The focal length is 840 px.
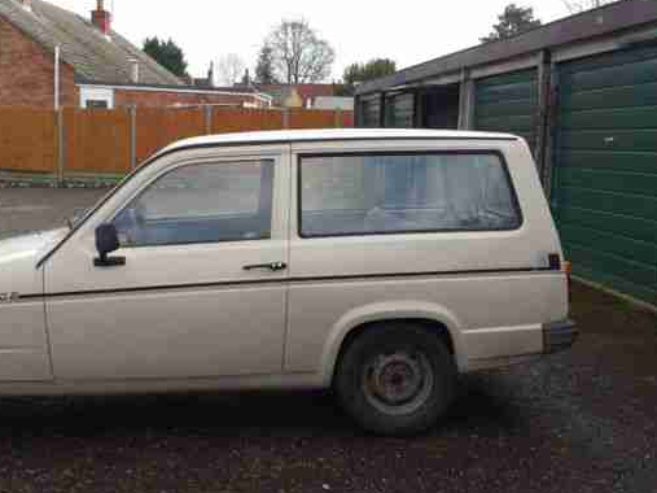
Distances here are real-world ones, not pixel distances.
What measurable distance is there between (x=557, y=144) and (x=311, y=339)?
6708 millimetres

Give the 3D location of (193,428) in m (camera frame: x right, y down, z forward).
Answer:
(-0.81, 1.09, 4.97)

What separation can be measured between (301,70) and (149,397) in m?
72.0

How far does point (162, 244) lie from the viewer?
4.55 meters

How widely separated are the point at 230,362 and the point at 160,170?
3.74 feet

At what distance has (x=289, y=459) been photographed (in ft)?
14.8

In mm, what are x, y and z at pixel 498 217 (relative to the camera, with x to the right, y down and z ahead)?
(980, -169, 4921)

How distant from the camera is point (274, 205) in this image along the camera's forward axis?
4681 millimetres

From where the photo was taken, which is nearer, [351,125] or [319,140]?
[319,140]

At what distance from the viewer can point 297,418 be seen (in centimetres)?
520

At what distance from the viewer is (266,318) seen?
4.57m

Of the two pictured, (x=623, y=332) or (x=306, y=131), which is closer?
(x=306, y=131)

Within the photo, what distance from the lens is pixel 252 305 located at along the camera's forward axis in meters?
4.55

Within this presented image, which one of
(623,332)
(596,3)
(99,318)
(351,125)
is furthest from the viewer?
(596,3)

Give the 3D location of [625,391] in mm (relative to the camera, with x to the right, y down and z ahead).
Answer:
(2034, 993, 5899)

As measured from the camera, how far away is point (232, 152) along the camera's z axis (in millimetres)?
4739

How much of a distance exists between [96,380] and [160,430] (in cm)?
60

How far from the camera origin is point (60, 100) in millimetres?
28438

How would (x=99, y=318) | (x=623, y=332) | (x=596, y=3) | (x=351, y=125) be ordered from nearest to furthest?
(x=99, y=318), (x=623, y=332), (x=351, y=125), (x=596, y=3)

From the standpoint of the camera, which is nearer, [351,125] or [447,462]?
[447,462]

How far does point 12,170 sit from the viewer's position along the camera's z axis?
82.3 feet

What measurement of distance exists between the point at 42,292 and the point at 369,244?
181cm

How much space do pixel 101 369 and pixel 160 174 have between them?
3.68 feet
